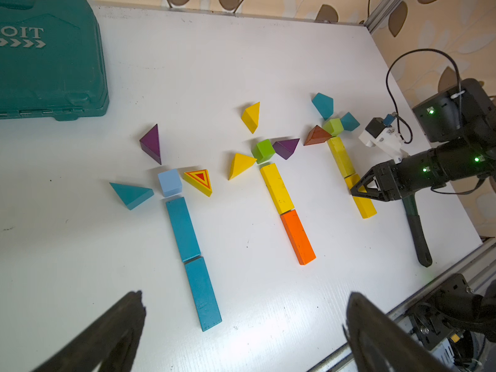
Question: Is the green cube at (x=264, y=151) still farther away than 20 in along the line the tool tip is pointing? (yes/no)
Answer: No

Question: how far do I still have to push forward to be even with the pale blue cube at (x=169, y=182)
No need to be exact.
Answer: 9 in in the pointing direction.

Question: Operator check: the pale blue cube at (x=169, y=182) left or right of TCP?
Answer: Left, that's it.

